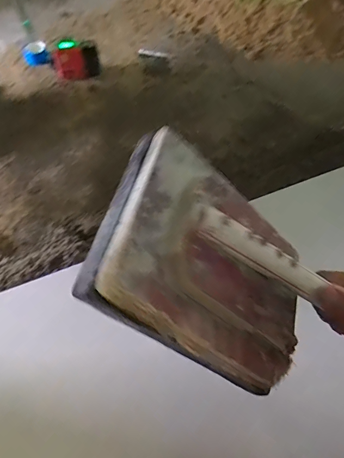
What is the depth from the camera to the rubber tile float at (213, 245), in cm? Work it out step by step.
Edges: (123, 172), (325, 283)
Real size across the line of sight ≈ 19.3 cm
Size in the image = √((325 - 123)² + (283 - 172)²) = 230 px
Focal length ≈ 350 px
Depth = focal length · real size / size in the image = 350 · 19.3 / 230 = 29.4 cm
